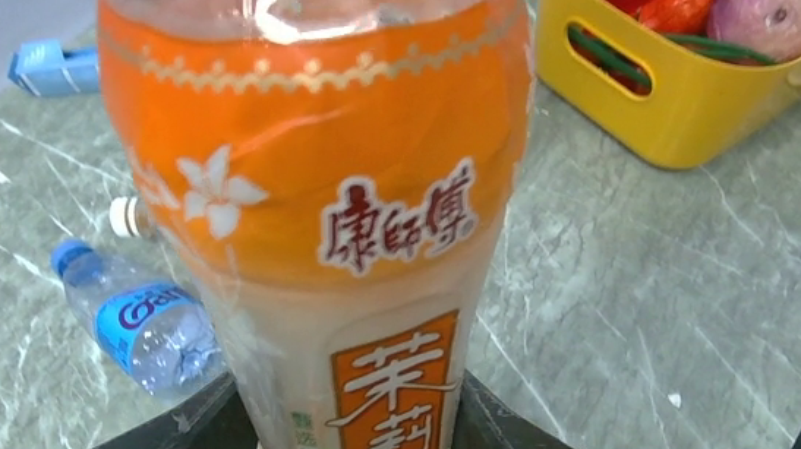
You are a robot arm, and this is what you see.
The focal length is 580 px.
[request] Along the line the hand is pointing, how far ahead of the fingertips does the bottle at (142, 318) lie? (Unit: cm) Leave out the unit.
[reply] 13.4
[request] For this image, determine the depth of the blue cap at (72, 249). (Unit: cm) Leave out the unit.
[reply] 41.8
[request] The bottle at (142, 318), left or right of the fingertips, and how much? (Unit: cm) Leave out the unit. Positive means right.
[reply] -13.8
[request] Work out how far left or right the blue cap at (72, 249) is from the claw. (Unit: cm) Leave out the unit. Use signs: + is right.
[reply] -22.1
